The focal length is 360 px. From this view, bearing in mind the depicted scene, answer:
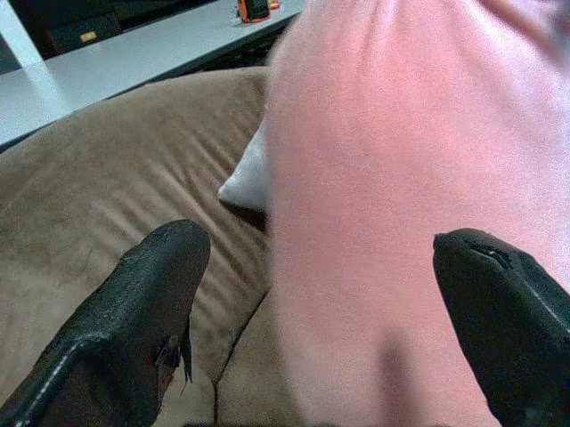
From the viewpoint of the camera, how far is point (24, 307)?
334mm

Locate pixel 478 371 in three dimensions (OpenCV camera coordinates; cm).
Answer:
(4.2, 3.6, 8.2)

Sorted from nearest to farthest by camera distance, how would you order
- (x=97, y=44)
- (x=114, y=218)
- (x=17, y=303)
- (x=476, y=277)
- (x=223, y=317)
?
(x=476, y=277) → (x=17, y=303) → (x=114, y=218) → (x=223, y=317) → (x=97, y=44)

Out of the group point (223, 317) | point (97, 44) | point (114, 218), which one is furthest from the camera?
point (97, 44)

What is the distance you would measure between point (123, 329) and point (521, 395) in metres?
0.074

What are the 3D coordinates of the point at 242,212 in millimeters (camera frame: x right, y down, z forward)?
(-78, 2, 590)

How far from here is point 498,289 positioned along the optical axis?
0.074m

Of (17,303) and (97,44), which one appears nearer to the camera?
(17,303)

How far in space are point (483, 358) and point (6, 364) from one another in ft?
1.168

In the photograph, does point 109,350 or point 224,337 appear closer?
point 109,350

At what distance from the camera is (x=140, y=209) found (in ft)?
1.551

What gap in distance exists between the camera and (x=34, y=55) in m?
1.020

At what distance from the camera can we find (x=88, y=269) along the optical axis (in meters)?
0.398

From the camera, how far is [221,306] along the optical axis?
53.8 cm

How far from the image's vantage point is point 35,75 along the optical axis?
0.867 meters

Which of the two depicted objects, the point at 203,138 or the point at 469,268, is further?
the point at 203,138

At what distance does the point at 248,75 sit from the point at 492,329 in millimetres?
638

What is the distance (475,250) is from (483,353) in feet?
0.074

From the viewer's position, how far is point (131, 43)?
0.955 metres

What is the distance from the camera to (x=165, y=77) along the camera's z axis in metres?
0.664

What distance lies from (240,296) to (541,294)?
0.538 m

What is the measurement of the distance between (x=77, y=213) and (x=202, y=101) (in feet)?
0.873

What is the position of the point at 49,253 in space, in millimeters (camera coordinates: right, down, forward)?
(-253, 44, 380)
